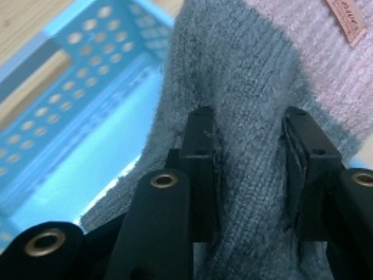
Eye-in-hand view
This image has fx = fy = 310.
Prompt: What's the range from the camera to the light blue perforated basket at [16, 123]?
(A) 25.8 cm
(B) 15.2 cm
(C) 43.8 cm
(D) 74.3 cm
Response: A

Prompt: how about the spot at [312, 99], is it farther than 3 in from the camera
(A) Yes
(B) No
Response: A

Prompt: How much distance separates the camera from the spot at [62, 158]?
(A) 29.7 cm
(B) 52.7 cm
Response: A

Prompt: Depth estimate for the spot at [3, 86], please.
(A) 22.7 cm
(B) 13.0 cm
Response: A

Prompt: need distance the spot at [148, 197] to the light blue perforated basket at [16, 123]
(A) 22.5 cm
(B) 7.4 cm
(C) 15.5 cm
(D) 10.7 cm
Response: A

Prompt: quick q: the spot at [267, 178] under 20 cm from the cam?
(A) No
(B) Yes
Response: B

